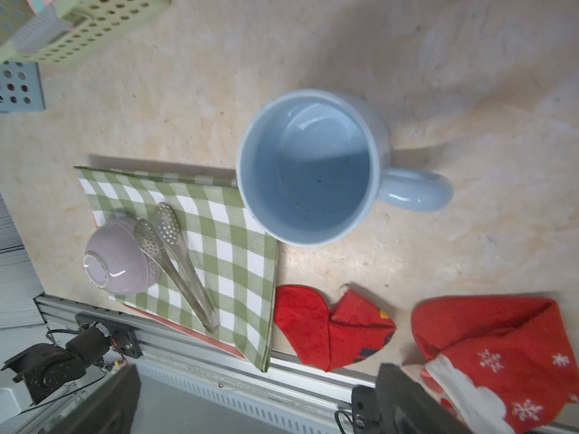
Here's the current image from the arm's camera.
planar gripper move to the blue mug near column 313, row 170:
Right 5 cm, then up 3 cm.
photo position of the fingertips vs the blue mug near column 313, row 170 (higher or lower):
Lower.
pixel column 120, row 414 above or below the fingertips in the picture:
Below.
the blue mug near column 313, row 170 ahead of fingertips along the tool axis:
16 cm.
